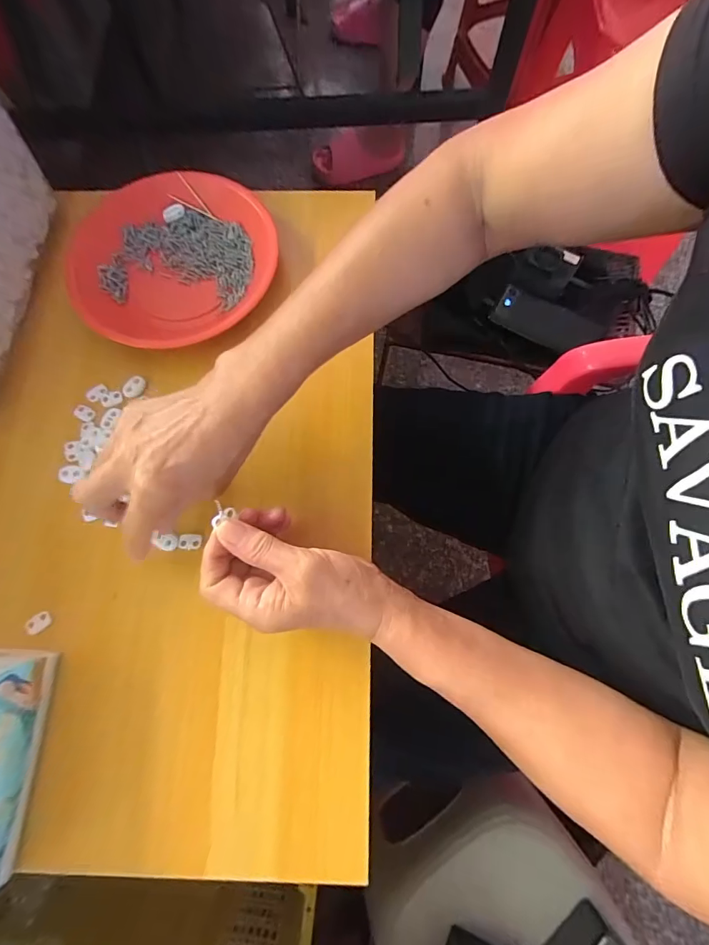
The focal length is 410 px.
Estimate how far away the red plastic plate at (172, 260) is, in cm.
40.6
